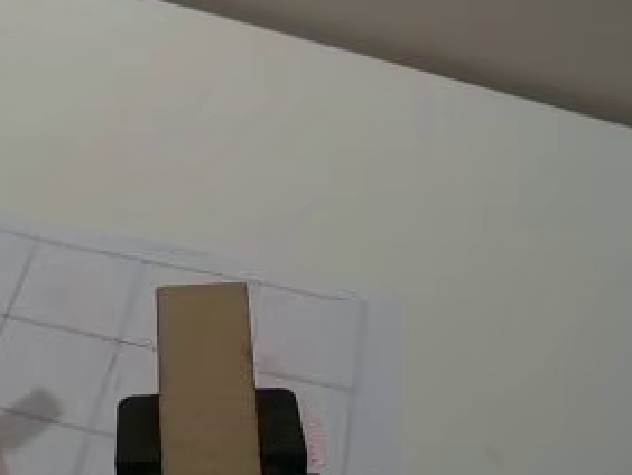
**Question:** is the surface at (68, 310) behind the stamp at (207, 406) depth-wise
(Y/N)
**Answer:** Y.

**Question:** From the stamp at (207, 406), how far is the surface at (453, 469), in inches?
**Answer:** About 5.7 in apart.

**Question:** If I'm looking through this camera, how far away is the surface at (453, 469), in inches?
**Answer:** The camera is 11.4 in from the surface at (453, 469).

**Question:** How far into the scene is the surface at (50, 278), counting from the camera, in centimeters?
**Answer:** That's 30.1 cm.

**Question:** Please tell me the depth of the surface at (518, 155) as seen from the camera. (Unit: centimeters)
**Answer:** 36.0 cm, roughly.

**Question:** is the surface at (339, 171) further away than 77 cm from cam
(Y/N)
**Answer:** N.

